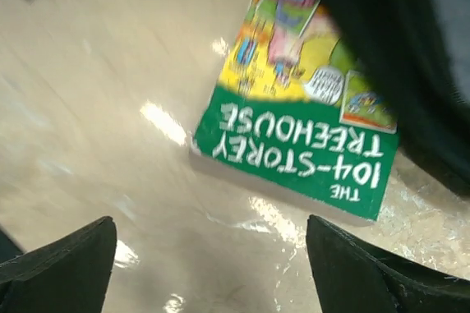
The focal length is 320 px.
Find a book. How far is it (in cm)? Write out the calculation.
Location: (306, 147)
Endpoints: (226, 58), (396, 128)
Span in the image = sqrt((396 - 226)^2 + (128 - 58)^2) = 184 px
Physical span: about 12.3 cm
Distance from the camera = focal length * physical span / span in the image = 320 * 12.3 / 184 = 21.4 cm
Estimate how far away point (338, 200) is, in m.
0.21
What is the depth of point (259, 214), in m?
0.23
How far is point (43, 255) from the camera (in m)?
0.10
